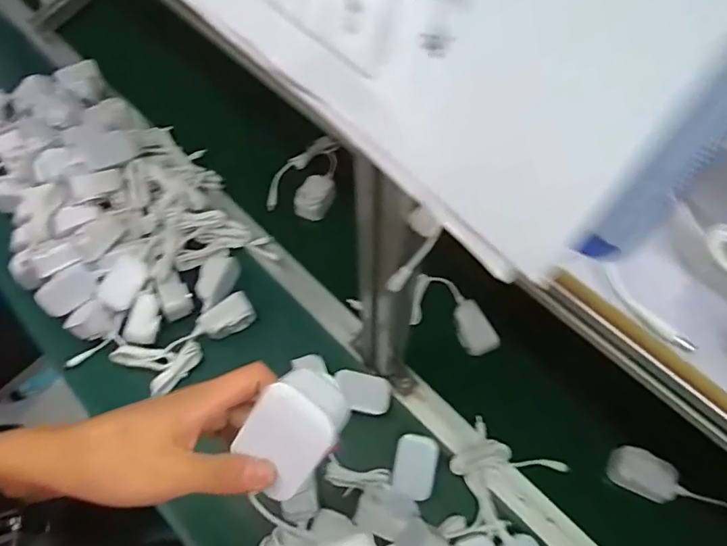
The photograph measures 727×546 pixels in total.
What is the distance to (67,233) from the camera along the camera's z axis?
71.9 centimetres

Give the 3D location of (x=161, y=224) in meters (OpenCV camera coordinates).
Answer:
(-0.287, -0.069, 0.748)

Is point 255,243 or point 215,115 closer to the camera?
point 255,243

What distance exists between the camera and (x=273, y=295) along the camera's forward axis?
2.524 feet

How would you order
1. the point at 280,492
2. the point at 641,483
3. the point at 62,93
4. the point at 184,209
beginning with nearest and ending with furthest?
the point at 280,492
the point at 641,483
the point at 184,209
the point at 62,93

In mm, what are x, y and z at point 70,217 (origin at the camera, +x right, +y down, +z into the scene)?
(-405, -76, 728)

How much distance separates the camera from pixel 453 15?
0.279 ft

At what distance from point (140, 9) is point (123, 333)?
68.7cm

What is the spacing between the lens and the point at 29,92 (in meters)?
0.832

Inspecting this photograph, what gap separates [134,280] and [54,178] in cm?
19.0

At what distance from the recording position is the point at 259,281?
30.86 inches

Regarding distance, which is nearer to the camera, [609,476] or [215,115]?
[609,476]

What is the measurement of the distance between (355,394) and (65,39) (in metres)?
0.894

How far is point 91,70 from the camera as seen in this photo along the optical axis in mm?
880

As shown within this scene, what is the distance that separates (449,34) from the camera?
87 mm

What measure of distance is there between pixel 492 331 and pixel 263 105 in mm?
760

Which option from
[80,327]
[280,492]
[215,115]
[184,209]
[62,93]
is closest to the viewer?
[280,492]

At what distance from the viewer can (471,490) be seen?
2.004 ft

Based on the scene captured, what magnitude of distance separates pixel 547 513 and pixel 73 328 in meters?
0.635

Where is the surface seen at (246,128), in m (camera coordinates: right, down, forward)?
(-0.263, -0.325, 1.186)

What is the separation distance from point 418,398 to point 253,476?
416mm

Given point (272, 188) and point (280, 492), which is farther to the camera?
point (272, 188)

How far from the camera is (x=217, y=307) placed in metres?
0.696
